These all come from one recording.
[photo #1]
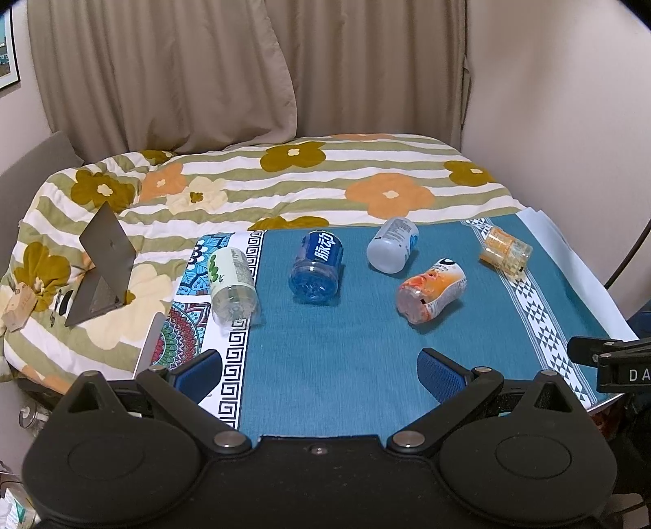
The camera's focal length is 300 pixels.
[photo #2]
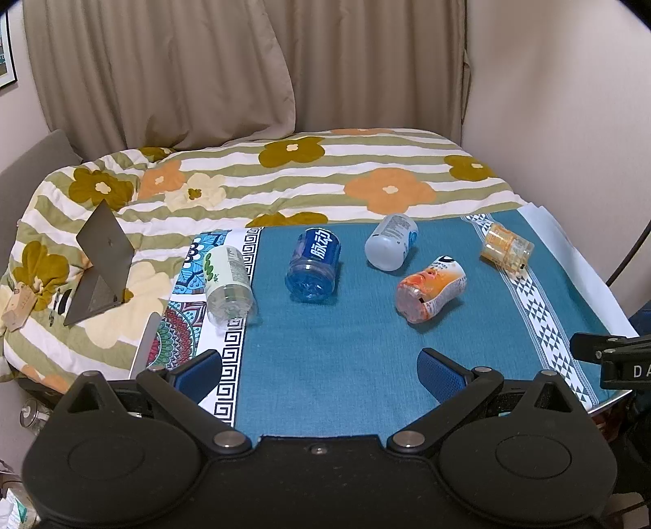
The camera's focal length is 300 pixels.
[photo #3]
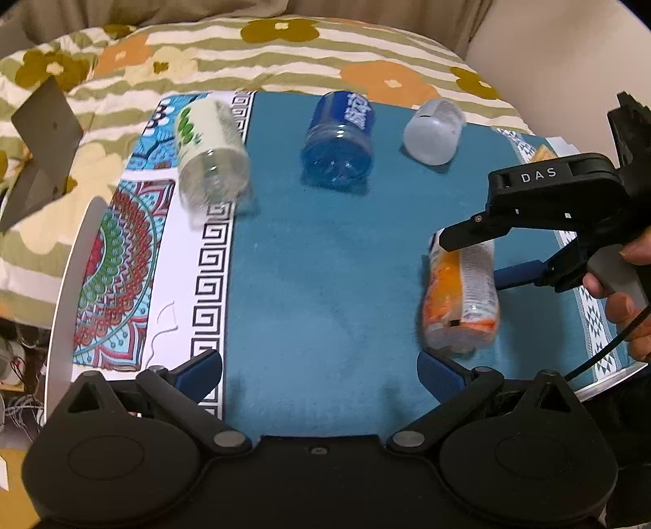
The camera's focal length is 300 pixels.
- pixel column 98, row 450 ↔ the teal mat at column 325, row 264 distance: 21.5 cm
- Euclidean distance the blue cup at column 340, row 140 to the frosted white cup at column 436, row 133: 11.5 cm
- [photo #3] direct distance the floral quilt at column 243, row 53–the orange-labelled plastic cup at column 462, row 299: 92.1 cm
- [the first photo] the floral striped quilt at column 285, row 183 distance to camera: 102.2 cm
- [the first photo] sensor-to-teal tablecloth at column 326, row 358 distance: 36.1 cm
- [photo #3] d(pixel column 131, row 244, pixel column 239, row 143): 12.8 cm
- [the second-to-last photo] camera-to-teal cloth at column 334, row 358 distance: 35.5 cm
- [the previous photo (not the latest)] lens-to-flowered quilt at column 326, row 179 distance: 99.2 cm
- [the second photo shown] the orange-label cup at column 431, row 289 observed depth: 34.3 cm
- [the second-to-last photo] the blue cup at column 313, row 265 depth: 37.7 cm
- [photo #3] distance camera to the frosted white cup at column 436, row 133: 26.8 cm
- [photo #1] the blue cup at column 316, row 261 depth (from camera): 39.0 cm
